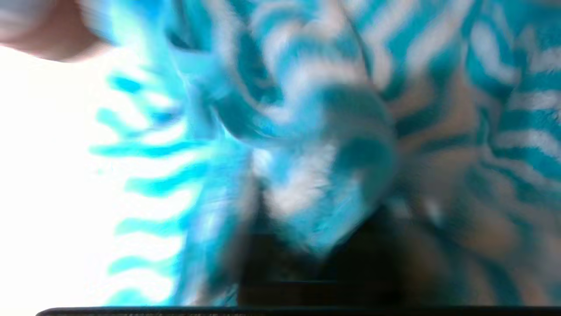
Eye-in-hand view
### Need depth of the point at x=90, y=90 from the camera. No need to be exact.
20 cm

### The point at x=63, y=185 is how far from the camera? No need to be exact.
20 cm

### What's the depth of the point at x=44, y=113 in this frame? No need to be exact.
20 cm

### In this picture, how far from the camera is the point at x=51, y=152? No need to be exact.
20 cm

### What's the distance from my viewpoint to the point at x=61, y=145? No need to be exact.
20 cm

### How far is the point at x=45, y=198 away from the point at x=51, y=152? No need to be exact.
3 cm

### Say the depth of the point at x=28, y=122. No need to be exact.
21 cm

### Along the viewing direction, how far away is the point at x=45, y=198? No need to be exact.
20 cm

